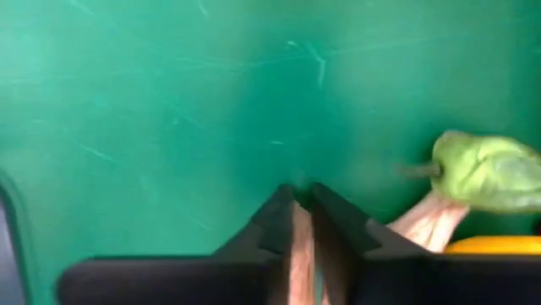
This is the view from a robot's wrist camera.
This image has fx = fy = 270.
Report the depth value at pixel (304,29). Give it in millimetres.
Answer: approximately 91 mm
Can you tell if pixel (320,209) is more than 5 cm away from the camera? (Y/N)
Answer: Y
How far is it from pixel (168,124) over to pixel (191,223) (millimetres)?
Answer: approximately 43 mm
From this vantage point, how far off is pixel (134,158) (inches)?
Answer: approximately 4.2 in
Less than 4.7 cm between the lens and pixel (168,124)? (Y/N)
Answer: N
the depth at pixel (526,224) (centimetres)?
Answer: approximately 10.3 cm
